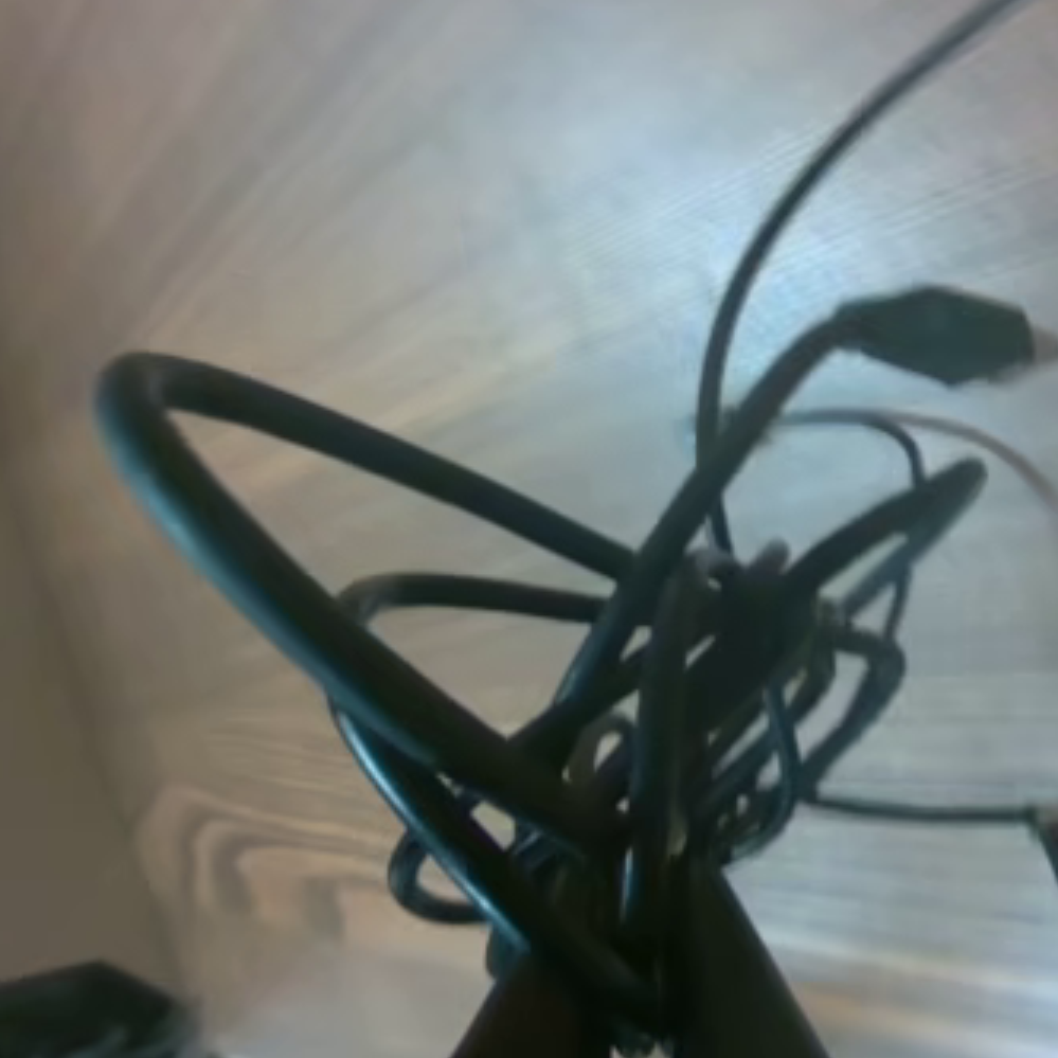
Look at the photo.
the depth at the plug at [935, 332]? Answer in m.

around 0.281 m

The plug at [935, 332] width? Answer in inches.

around 0.9 in

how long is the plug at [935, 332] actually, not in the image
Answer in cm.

around 6.1 cm

